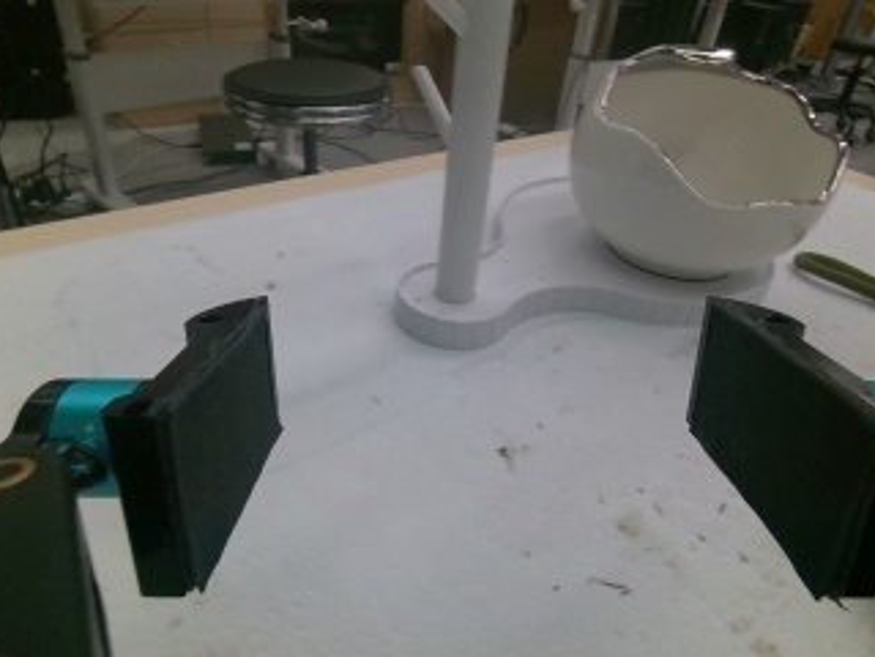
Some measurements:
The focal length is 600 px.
**Question:** Let's figure out how wide the white bowl is. No need to be exact.
**Answer:** about 123 mm

